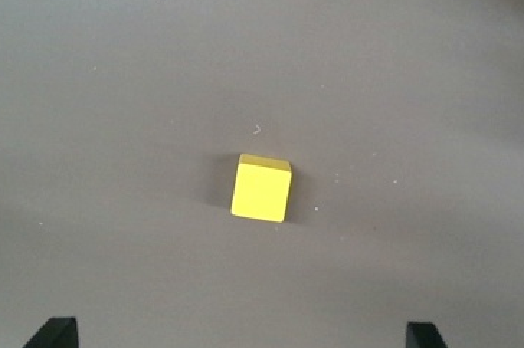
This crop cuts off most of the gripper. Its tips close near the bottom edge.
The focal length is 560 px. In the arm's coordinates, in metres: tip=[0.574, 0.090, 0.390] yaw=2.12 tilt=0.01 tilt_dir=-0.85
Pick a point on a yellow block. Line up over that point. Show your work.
Yellow block: pixel (262, 177)
Spot straight below the gripper: (275, 146)
Gap right in the picture ≈ -0.011 m
Gap up in the picture ≈ -0.022 m
Picture right, in the arm's axes = (cos(yaw), sin(yaw)) = (cos(2.12), sin(2.12)) = (-0.522, 0.853)
Picture up, in the arm's axes = (-sin(yaw), cos(yaw)) = (-0.853, -0.522)
Move = gap right × picture right + gap up × picture up = -0.011 × (-0.522, 0.853) + (-0.022) × (-0.853, -0.522) = (0.025, 0.002) m
New position = tip + move = (0.574, 0.090) + (0.025, 0.002) = (0.599, 0.092) m
Distance to move = √(0.025² + 0.002²) = 0.025 m
Lined up before moving (within 0.02 m)? 0.025 ≥ 0.02, so no
